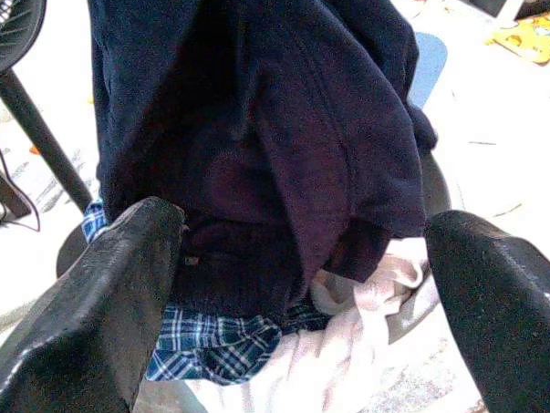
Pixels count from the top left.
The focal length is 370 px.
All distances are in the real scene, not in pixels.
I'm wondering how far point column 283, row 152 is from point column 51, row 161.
653 millimetres
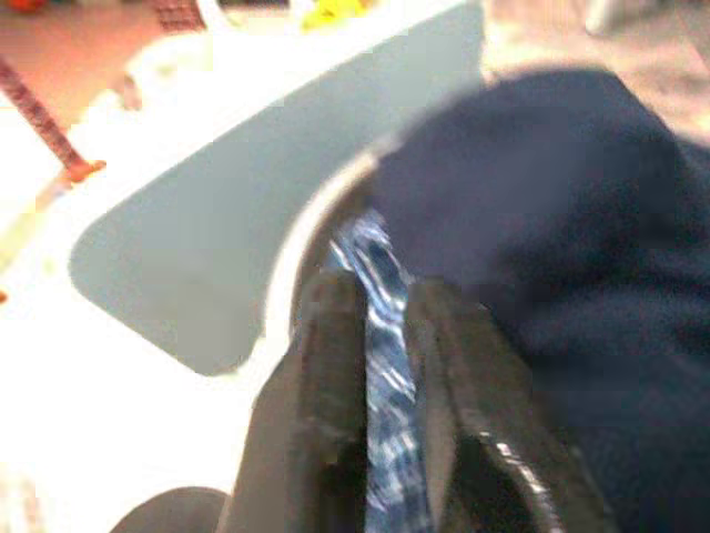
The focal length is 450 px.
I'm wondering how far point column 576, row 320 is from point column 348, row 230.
153 millimetres
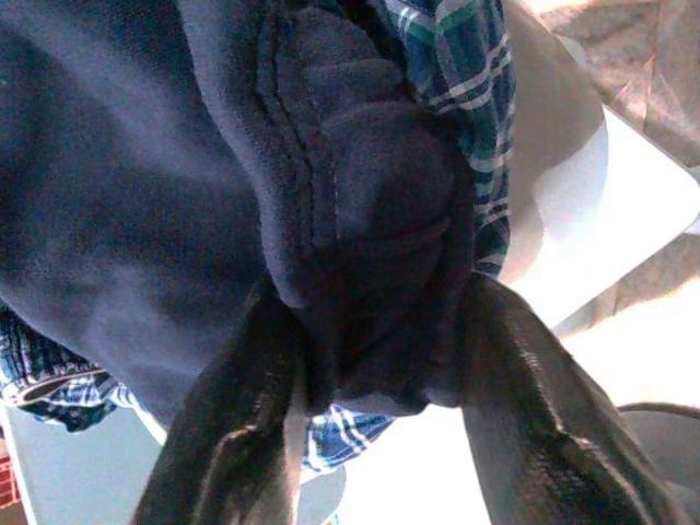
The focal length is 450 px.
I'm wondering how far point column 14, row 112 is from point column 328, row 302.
87 millimetres
